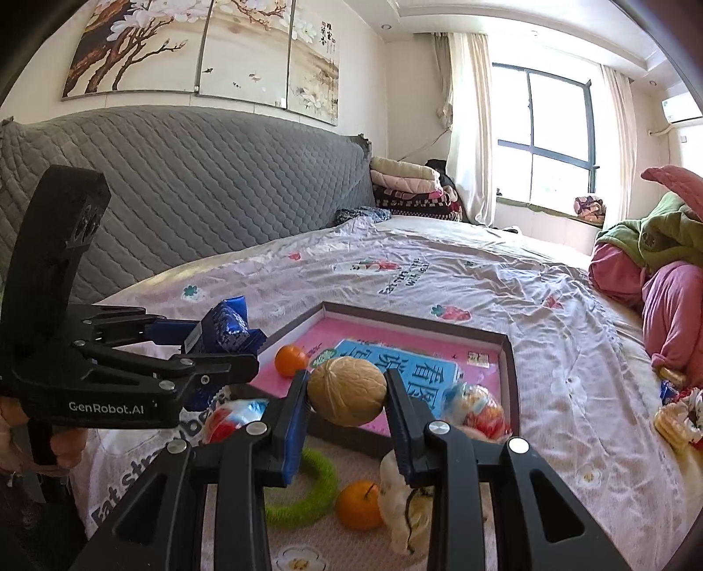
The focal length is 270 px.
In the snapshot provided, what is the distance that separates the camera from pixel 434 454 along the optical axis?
6.8 cm

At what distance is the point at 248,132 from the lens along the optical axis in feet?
2.794

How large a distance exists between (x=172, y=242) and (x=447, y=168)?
8.256 feet

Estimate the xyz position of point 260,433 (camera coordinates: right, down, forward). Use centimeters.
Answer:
(-2.7, 3.8, 7.3)

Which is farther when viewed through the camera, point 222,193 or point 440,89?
point 440,89

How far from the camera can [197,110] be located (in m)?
0.654

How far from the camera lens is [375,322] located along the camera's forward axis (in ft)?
1.393

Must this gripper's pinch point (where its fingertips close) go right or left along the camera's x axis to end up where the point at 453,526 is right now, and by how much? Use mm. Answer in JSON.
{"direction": "right", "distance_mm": 21}

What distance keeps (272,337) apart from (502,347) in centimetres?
32.3

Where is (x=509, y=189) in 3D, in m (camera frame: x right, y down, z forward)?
(1.968, -1.447, 2.644)

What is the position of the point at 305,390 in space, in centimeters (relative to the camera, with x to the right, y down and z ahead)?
(-1.7, 3.2, 10.1)

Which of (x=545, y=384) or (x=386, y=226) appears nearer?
(x=545, y=384)

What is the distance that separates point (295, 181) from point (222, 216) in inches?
17.64

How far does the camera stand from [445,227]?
1.402m

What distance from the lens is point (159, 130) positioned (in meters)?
0.535

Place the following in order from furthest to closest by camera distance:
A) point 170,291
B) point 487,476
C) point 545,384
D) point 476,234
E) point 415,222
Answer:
1. point 415,222
2. point 476,234
3. point 170,291
4. point 545,384
5. point 487,476

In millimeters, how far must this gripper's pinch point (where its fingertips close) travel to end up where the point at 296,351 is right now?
194

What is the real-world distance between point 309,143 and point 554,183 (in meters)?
3.033

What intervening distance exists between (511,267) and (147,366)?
86.9 cm

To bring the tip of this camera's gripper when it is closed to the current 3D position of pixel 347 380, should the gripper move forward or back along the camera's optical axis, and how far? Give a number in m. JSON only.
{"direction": "back", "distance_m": 0.029}

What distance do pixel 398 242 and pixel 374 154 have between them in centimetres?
189.7

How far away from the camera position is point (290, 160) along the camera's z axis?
3.555 feet

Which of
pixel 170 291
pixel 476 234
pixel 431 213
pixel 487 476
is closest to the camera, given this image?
pixel 487 476

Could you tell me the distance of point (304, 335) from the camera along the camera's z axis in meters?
0.407

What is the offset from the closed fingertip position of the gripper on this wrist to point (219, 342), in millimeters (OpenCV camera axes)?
(-76, -16, 13)

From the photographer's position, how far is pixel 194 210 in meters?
0.718
